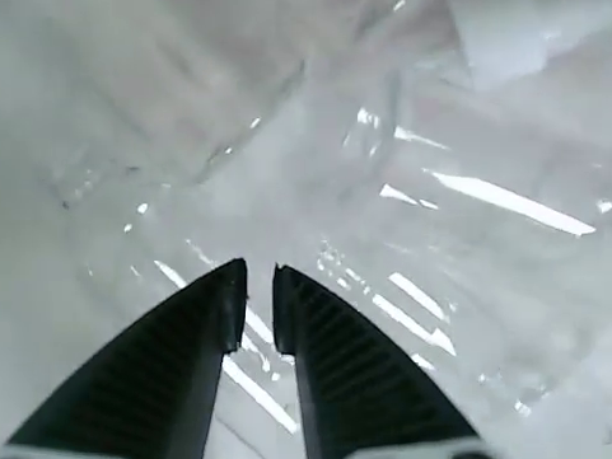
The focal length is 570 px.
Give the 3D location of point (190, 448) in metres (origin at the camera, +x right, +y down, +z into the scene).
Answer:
(-0.020, 0.037, 0.098)

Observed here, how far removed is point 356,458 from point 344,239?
3.91 inches

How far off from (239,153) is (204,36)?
3.3cm

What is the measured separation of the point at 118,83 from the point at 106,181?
1.14 inches

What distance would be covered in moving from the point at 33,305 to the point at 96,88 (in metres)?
0.075

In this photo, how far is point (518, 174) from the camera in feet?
0.548

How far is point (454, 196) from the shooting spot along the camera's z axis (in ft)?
0.557

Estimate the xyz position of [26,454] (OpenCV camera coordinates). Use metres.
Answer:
(-0.037, 0.030, 0.076)

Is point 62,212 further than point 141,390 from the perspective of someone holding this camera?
Yes

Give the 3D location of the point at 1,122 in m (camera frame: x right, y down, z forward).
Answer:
(-0.086, -0.030, 0.160)

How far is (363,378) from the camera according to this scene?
0.100 m

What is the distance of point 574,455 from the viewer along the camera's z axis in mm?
211

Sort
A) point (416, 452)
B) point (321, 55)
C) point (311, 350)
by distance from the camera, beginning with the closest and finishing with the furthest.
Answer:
point (416, 452)
point (311, 350)
point (321, 55)

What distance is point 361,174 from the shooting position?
6.57 inches

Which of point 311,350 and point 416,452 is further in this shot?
point 311,350

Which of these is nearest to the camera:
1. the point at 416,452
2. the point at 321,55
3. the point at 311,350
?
the point at 416,452

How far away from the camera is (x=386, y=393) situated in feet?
0.317

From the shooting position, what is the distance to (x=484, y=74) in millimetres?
137

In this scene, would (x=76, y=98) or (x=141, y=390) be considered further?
(x=76, y=98)

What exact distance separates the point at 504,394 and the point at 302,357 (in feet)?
0.388

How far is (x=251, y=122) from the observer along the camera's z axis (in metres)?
0.160

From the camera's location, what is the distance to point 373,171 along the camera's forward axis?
16.7 cm

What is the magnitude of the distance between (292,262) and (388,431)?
0.093 m
